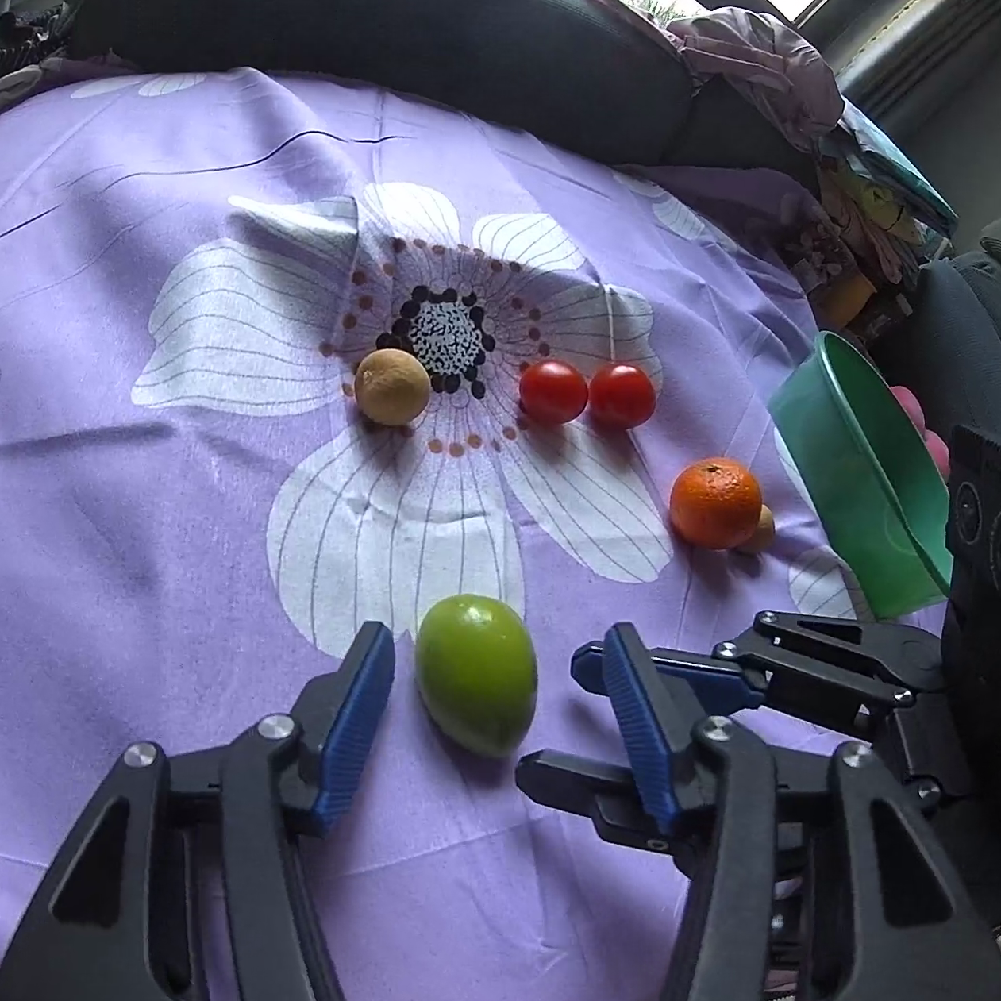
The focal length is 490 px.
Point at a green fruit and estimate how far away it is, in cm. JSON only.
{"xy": [476, 683], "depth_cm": 11.5}
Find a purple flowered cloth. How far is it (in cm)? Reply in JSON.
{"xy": [107, 485], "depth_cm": 9.4}
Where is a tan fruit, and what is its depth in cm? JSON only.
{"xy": [393, 386], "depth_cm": 15.8}
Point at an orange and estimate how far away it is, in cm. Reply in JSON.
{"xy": [715, 502], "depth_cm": 19.1}
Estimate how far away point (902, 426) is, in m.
0.313
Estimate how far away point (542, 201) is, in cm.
31.1
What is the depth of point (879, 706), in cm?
10.6
